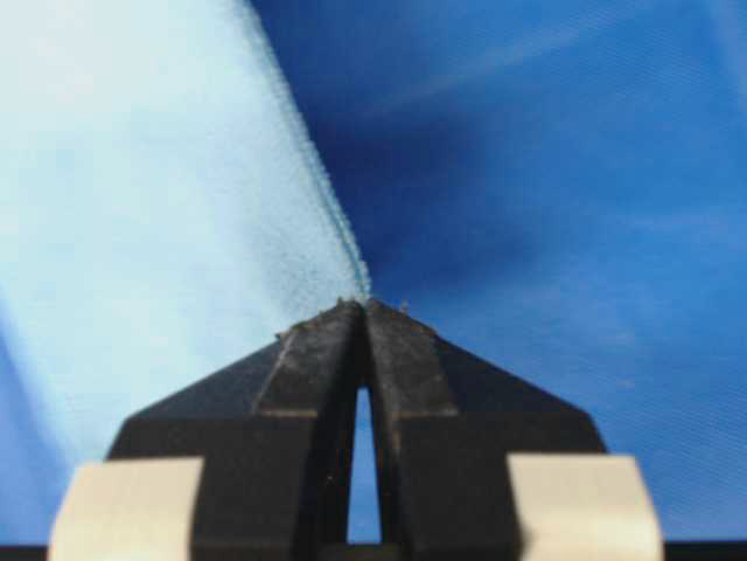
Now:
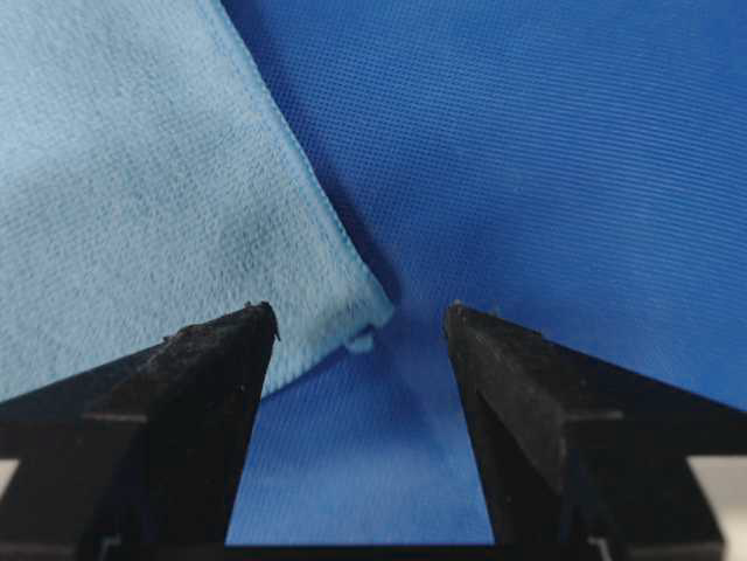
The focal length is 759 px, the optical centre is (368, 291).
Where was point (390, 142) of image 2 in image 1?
out of view
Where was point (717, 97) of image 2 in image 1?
out of view
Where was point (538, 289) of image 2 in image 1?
out of view
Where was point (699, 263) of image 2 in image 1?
out of view
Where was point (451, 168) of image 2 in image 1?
out of view
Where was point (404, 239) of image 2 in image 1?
out of view
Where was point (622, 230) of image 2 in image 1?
out of view
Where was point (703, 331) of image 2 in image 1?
out of view
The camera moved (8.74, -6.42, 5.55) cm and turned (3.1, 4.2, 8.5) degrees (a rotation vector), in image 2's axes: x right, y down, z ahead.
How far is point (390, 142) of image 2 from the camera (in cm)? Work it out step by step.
In image 1: out of view, so can't triangulate
Estimated depth ≈ 19.3 cm
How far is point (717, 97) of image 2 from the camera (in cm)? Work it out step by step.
In image 1: out of view, so can't triangulate
Estimated depth ≈ 19.7 cm
